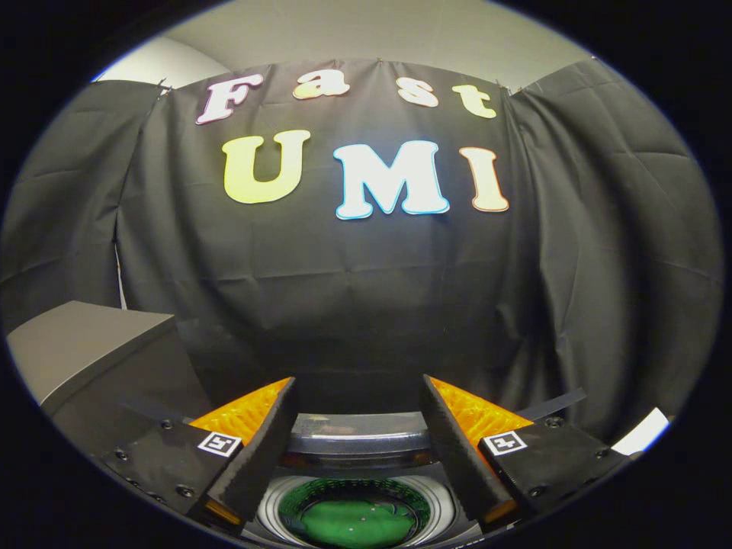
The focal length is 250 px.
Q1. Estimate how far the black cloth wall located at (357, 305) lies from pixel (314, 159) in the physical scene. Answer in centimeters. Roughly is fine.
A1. 58cm.

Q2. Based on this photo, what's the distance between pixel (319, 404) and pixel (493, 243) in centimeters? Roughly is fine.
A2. 95cm.

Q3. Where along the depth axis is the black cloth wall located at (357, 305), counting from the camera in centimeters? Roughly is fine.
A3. 78cm.

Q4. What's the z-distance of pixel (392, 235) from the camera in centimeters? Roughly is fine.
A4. 78cm.

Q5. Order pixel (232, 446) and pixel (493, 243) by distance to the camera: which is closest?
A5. Pixel (232, 446).

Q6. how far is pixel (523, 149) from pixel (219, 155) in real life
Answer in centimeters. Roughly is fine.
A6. 120cm.

